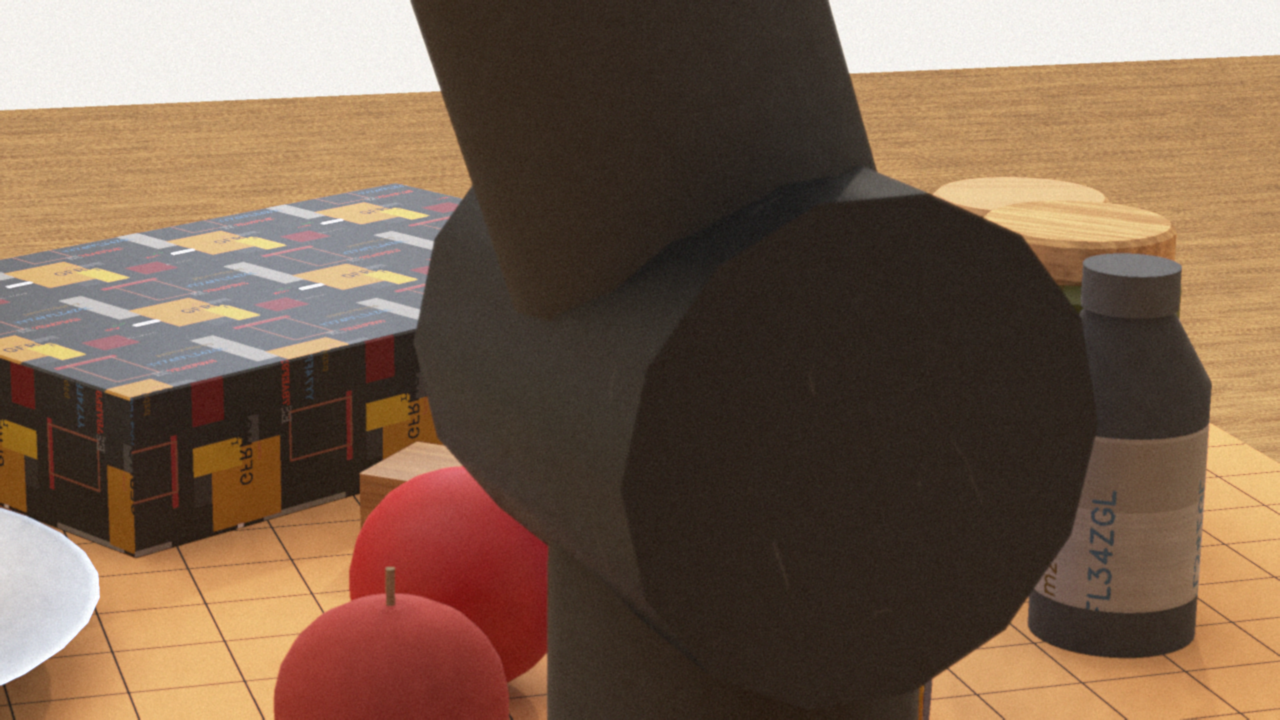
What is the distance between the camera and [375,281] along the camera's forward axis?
113.9cm

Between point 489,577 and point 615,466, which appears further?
point 489,577

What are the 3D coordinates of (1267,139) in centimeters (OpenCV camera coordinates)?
(113.4, -39.8, 540.1)

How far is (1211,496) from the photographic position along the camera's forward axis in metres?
1.080

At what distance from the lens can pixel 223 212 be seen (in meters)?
4.717

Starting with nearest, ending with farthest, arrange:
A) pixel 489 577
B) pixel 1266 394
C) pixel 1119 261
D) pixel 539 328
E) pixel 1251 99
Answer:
pixel 539 328 < pixel 489 577 < pixel 1119 261 < pixel 1266 394 < pixel 1251 99

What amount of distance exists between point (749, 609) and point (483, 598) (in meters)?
0.296

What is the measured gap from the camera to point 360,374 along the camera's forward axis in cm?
105.7

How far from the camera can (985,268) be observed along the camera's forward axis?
1.861 feet

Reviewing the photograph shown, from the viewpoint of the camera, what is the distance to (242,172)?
5.009 metres

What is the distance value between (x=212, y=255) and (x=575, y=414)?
24.80 inches

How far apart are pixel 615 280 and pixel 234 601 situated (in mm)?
424

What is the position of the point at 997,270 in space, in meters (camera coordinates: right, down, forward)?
(0.068, -0.017, 0.569)

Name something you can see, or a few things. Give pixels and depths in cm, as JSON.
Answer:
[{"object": "box", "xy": [214, 367], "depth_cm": 102.0}]

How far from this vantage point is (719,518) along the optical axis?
557 mm

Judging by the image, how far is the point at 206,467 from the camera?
101.3 centimetres

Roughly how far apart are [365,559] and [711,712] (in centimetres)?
28.9

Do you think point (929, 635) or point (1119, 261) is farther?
point (1119, 261)
